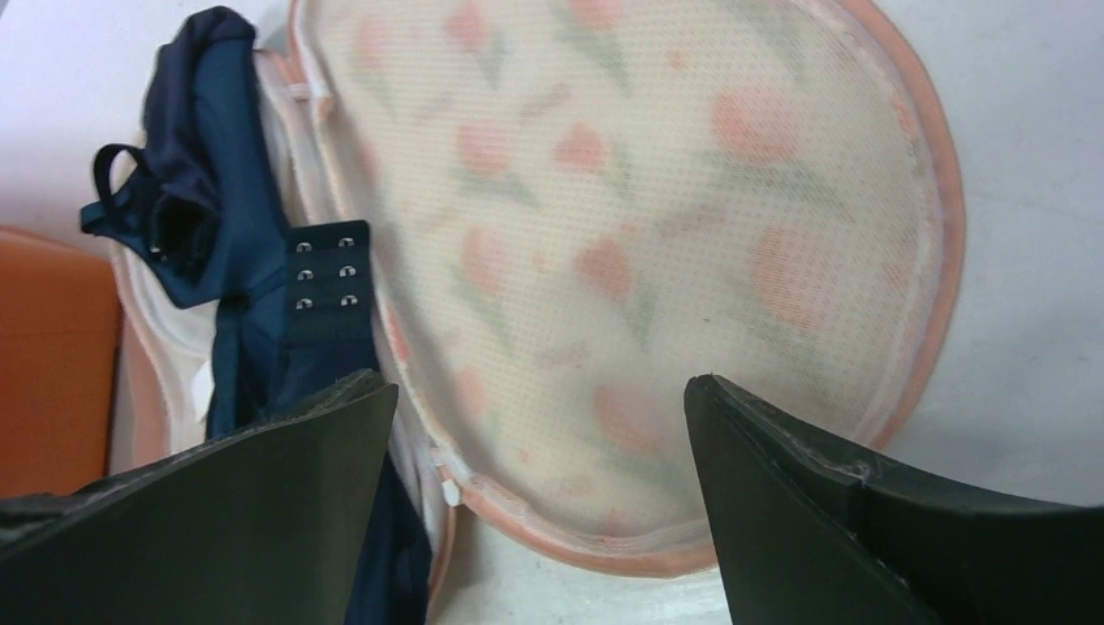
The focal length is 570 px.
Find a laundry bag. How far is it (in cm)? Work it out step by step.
Position in the image: (646, 176)
Edge pixels: (376, 287), (956, 287)
Size in the image = 956 − 376 = 580 px
Real size ≈ 20.3 cm
Distance = focal length × real size ÷ size in the image = 570 × 20.3 ÷ 580 = 19.9 cm
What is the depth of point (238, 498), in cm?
7.7
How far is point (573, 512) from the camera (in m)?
0.200
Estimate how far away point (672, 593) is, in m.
0.181
